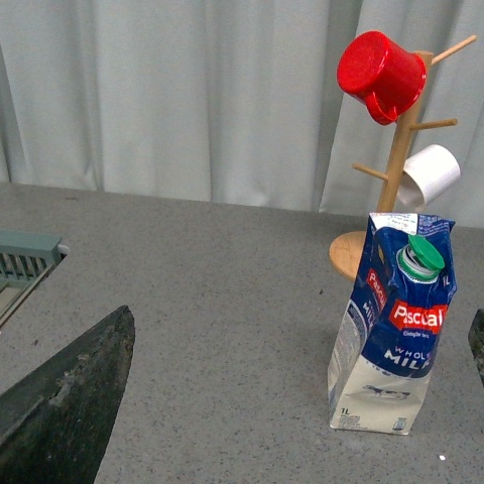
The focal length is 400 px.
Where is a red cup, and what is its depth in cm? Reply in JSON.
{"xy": [377, 73], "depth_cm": 39.4}
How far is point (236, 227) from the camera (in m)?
0.666
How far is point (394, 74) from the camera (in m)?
0.402
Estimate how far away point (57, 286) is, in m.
0.519
